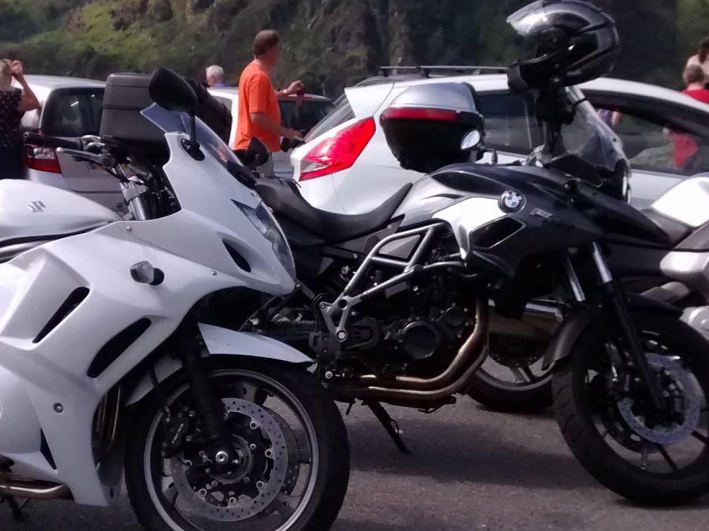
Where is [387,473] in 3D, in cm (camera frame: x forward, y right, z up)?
(602, 14, -87)

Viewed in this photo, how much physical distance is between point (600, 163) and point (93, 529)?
269cm

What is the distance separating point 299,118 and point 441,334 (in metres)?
12.8

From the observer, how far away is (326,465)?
436cm

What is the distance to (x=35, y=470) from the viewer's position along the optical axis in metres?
4.46

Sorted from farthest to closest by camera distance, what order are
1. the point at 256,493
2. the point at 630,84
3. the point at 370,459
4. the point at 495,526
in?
1. the point at 630,84
2. the point at 370,459
3. the point at 495,526
4. the point at 256,493

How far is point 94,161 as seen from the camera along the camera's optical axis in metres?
4.52

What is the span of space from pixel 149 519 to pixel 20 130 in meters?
6.40

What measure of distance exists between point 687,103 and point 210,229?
4.67 meters

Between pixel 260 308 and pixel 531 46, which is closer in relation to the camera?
pixel 260 308

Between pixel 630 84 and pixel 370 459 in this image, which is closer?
pixel 370 459

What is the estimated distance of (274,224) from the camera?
485 centimetres

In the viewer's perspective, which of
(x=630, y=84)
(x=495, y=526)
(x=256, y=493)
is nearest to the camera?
(x=256, y=493)

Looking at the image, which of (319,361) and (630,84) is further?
(630,84)

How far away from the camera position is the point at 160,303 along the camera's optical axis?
174 inches

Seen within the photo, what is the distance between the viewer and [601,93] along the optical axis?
27.6 feet

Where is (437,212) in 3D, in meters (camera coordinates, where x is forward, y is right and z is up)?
(5.86, 0.33, 0.21)

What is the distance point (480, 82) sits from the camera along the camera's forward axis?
28.3ft

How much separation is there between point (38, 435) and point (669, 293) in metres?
3.27

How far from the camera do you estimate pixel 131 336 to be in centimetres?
444

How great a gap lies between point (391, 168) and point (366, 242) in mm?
2092

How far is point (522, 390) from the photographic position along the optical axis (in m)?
6.96

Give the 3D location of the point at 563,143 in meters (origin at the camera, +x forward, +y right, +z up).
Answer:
(6.40, 0.92, 0.54)
